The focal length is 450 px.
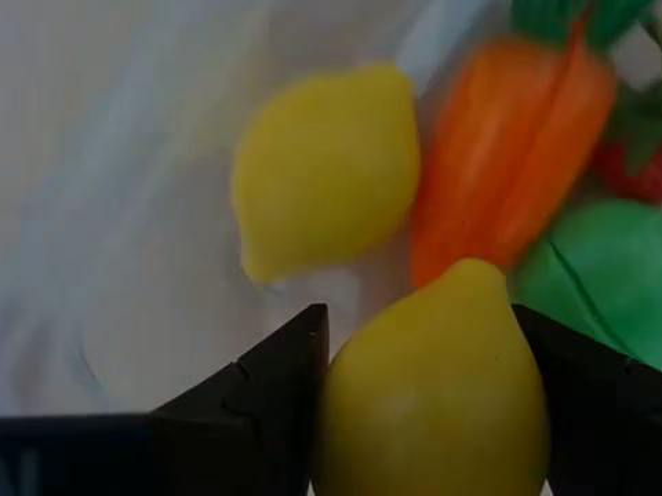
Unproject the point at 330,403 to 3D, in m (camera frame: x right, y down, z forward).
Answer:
(0.000, 0.026, 0.075)

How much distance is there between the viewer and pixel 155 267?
0.150 m

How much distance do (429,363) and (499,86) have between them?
6.0 cm

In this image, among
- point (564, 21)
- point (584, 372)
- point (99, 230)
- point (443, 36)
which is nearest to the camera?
point (584, 372)

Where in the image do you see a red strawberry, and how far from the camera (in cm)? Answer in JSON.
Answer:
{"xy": [661, 155], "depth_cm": 10.0}

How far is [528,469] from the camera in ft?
0.221

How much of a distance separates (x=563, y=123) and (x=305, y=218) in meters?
0.059

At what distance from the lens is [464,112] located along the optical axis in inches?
3.80

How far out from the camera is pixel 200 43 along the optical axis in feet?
0.427

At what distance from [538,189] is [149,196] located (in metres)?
0.112

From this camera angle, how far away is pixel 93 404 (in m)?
0.166

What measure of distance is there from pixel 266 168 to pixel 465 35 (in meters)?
0.072

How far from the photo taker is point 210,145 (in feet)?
0.454

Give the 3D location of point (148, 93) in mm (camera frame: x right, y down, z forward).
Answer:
(-52, -45, 135)

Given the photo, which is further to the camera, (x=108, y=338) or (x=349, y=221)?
(x=108, y=338)

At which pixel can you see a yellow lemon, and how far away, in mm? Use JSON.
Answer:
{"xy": [326, 171], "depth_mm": 100}

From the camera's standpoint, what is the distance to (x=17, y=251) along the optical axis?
0.492 feet

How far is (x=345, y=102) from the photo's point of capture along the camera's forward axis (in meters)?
0.104

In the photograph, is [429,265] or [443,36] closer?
[429,265]
